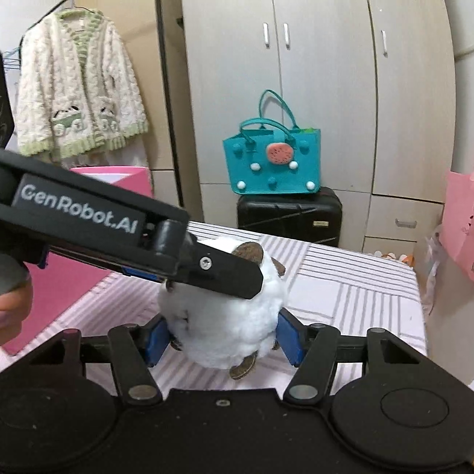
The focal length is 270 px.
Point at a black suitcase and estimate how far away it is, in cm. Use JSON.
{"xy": [288, 215], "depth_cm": 81.3}
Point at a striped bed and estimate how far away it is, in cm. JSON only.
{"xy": [354, 298], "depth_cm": 25.6}
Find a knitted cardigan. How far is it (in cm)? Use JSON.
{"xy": [78, 90], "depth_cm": 76.3}
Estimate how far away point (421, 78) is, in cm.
60.5
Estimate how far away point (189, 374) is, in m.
0.198
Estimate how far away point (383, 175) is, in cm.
84.7
